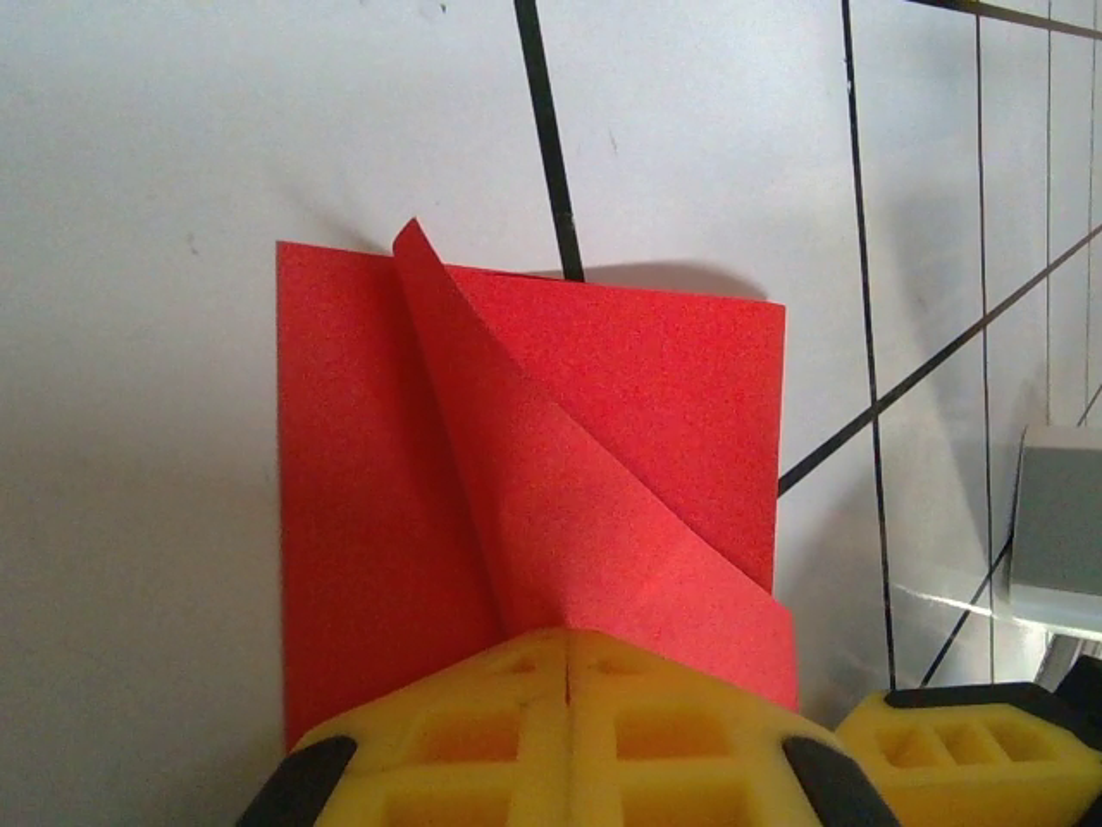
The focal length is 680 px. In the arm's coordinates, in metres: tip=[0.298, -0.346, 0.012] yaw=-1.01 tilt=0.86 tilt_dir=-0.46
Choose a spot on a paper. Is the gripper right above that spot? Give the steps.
Paper: at (569, 466)
Going straight down, the gripper lands at: (539, 657)
Gap right in the picture ≈ 0.002 m
Gap up in the picture ≈ 0.027 m
Picture right, in the arm's axes = (cos(yaw), sin(yaw)) = (cos(-1.01), sin(-1.01)) = (0.532, -0.847)
Picture up, in the arm's axes = (-sin(yaw), cos(yaw)) = (0.847, 0.532)
Move = gap right × picture right + gap up × picture up = 0.002 × (0.532, -0.847) + 0.027 × (0.847, 0.532) = (0.024, 0.013) m
New position = tip + move = (0.298, -0.346) + (0.024, 0.013) = (0.322, -0.333) m
Distance to move = √(0.024² + 0.013²) = 0.027 m
Lined up (within 0.02 m)? 0.027 ≥ 0.02, so no
